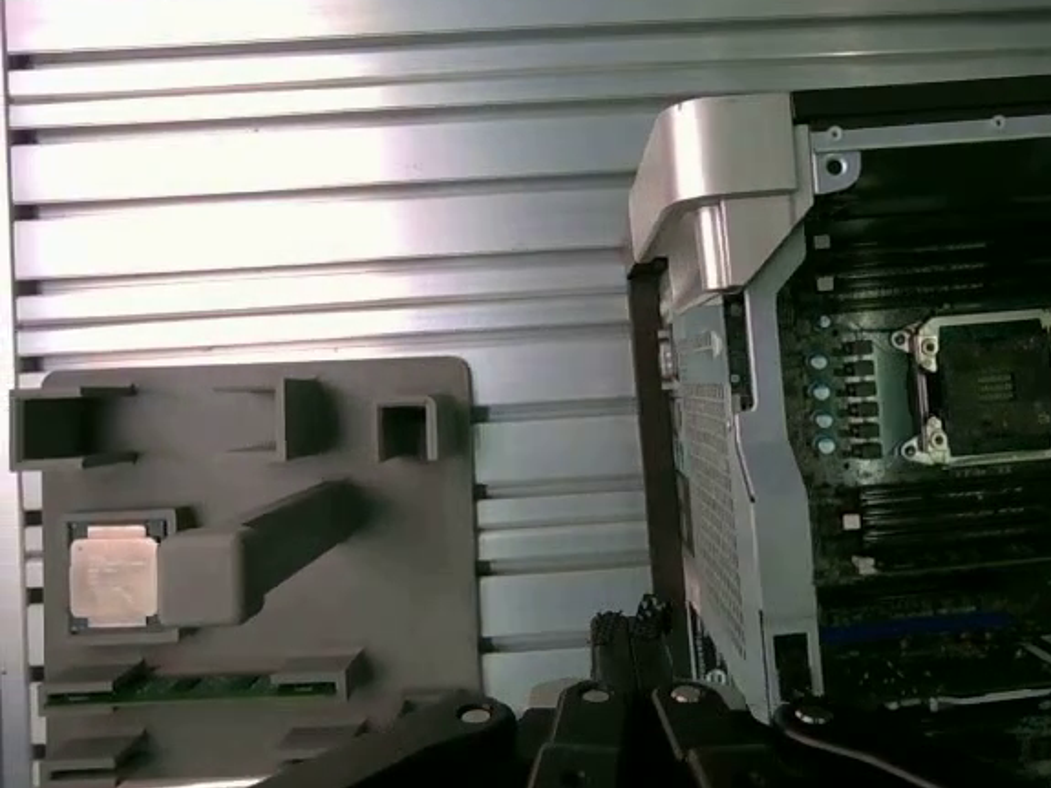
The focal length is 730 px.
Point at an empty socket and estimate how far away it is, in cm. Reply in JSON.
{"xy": [998, 384], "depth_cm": 36.1}
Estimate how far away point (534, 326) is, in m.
0.379
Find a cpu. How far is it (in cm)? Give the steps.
Pixel: (114, 575)
Opposite edges: (114, 525), (114, 628)
Span in the image = 628 - 525 = 103 px
True span: about 5.0 cm
Depth = focal length * true span / span in the image = 730 * 5.0 / 103 = 35.4 cm
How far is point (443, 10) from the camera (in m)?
0.380
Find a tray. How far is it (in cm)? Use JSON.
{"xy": [403, 554], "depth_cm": 36.8}
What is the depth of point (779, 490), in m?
0.210
